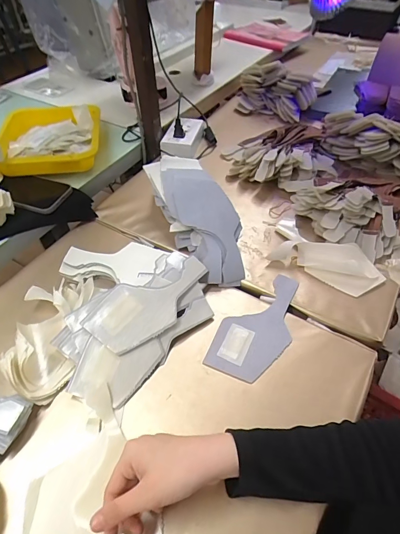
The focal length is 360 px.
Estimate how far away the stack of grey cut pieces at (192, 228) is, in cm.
59.6
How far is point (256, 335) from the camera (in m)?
0.496
